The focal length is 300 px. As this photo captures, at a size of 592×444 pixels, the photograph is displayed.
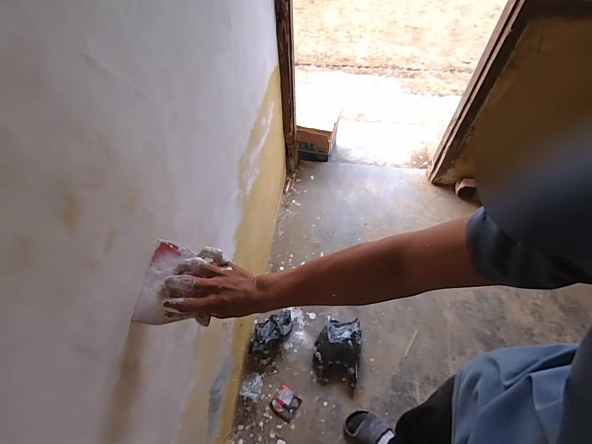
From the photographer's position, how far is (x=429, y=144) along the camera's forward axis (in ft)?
6.416

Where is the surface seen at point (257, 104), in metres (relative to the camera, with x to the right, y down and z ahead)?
(-0.124, -0.376, 0.953)

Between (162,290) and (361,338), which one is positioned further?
(361,338)

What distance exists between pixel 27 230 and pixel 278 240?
125.5 centimetres

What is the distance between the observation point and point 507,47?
1101mm

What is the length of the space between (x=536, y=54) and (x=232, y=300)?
1.401 metres

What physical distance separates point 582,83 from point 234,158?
1395 millimetres

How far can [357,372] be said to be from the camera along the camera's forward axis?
3.761ft

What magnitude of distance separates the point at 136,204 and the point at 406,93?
2359 mm

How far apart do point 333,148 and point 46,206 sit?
5.706 ft

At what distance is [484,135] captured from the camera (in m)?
1.394

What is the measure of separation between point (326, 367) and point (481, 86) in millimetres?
1281

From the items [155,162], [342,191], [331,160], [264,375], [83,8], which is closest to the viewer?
[83,8]

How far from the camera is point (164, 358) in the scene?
20.79 inches

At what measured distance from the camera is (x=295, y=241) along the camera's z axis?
149.9 centimetres

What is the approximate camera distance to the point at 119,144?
1.185 ft

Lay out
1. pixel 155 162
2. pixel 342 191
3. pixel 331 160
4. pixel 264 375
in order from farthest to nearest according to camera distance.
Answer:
1. pixel 331 160
2. pixel 342 191
3. pixel 264 375
4. pixel 155 162

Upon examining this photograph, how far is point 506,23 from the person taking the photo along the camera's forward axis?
3.427 ft

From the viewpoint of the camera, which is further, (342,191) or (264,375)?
(342,191)

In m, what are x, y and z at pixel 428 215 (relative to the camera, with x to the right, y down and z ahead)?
(0.684, -0.034, 1.557)

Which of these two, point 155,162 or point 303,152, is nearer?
point 155,162

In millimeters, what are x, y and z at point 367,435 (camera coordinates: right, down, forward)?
(243, 719, 1027)

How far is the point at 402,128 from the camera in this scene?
6.785 ft
